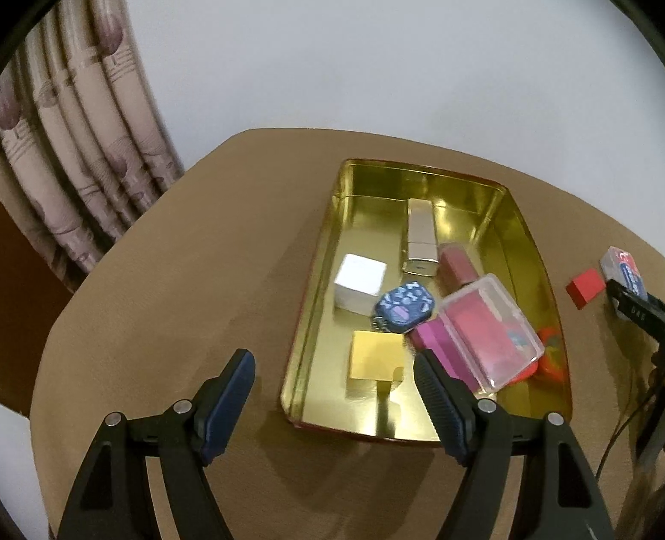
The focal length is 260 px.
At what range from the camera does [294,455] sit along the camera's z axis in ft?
0.46

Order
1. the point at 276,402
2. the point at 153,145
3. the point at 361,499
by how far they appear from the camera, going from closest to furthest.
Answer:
the point at 361,499 → the point at 276,402 → the point at 153,145

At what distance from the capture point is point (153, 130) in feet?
1.65

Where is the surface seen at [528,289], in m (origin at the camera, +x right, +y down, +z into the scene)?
(0.165, 0.014, 0.178)

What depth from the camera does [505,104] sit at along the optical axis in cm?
27.4

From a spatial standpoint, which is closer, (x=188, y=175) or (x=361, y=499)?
(x=361, y=499)

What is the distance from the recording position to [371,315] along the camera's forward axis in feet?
0.62

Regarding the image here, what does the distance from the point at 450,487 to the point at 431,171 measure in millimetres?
278

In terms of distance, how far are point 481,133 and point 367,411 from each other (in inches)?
16.45

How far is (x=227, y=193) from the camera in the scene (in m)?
0.32

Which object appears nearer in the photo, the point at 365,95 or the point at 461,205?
the point at 461,205

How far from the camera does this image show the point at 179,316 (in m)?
0.21

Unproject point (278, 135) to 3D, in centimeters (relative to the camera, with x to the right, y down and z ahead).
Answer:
(-9.7, -24.4, 42.7)

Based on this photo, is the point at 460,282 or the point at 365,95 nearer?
the point at 460,282

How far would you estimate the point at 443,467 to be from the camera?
127 mm

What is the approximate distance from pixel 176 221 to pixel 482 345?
0.35 meters

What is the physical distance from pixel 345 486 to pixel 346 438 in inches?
1.35

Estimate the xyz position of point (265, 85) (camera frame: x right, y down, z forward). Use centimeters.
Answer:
(-12.4, -34.5, 39.4)

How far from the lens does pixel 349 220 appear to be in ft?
0.86

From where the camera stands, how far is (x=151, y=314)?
0.21m

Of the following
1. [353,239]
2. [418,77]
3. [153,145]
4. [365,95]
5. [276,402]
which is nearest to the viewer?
[276,402]

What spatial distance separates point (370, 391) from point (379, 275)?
79 millimetres

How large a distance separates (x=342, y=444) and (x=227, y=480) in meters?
0.09
